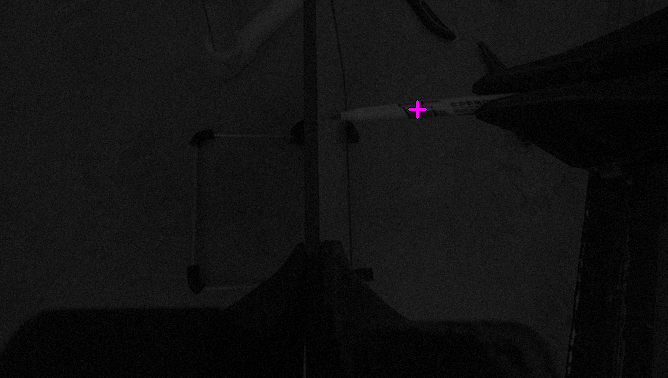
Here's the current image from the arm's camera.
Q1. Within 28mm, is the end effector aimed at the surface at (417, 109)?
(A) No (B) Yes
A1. A

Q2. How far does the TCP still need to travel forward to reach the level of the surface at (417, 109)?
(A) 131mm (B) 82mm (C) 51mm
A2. B

